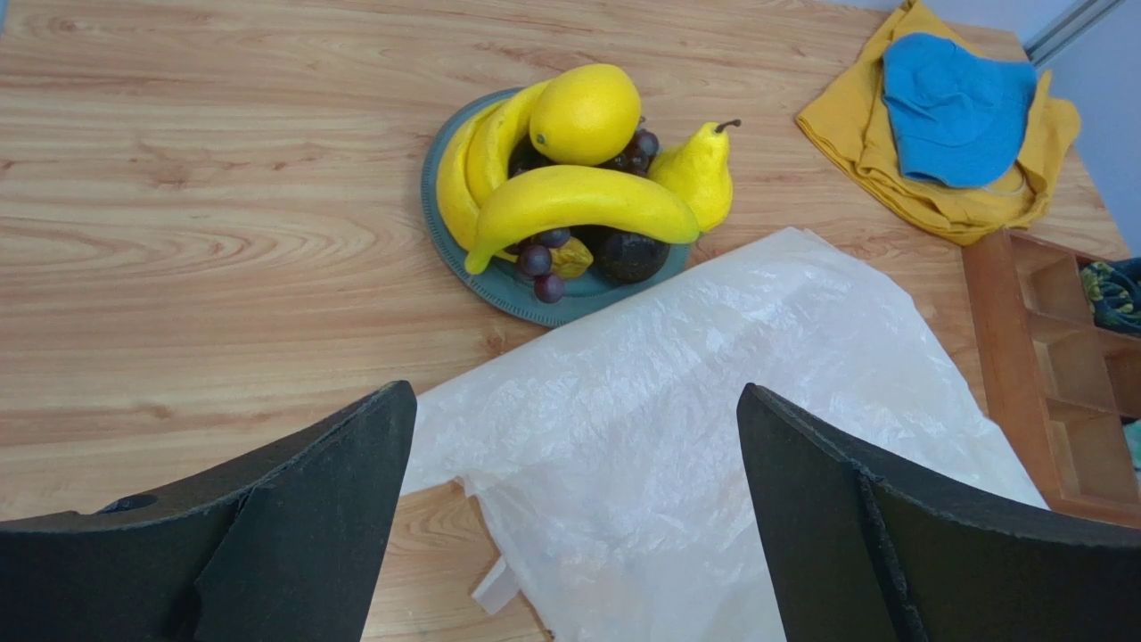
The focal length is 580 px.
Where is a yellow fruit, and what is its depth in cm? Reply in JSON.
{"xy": [588, 108], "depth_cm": 37.8}
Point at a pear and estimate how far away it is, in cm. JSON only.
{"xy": [691, 166], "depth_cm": 42.3}
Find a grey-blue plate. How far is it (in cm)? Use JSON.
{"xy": [504, 291], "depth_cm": 41.9}
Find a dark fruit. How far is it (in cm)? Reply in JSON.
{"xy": [548, 283], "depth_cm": 38.5}
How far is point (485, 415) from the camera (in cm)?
37.5
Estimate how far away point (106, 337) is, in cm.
35.4
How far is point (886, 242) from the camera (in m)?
0.578
